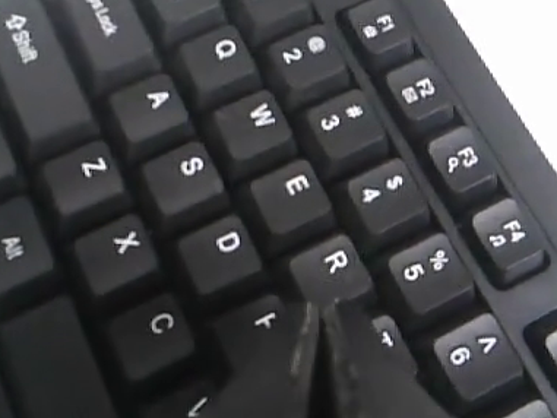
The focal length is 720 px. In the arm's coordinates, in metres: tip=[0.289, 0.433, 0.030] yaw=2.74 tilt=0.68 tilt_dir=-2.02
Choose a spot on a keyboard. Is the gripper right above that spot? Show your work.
Keyboard: at (225, 116)
Going straight down, the gripper lands at: (310, 397)
Error right in the picture ≈ -0.020 m
Error up in the picture ≈ 0.060 m
Picture right, in the arm's axes = (cos(yaw), sin(yaw)) = (cos(2.74), sin(2.74)) = (-0.920, 0.391)
Picture up, in the arm's axes = (-sin(yaw), cos(yaw)) = (-0.391, -0.920)
Move = error right * picture right + error up * picture up = -0.020 * (-0.920, 0.391) + 0.060 * (-0.391, -0.920) = (-0.005, -0.063) m
New position = tip + move = (0.289, 0.433) + (-0.005, -0.063) = (0.284, 0.370) m
Distance to move = sqrt((-0.005)^2 + (-0.063)^2) = 0.063 m
Lined up (within 0.02 m)? 0.063 >= 0.02, so no
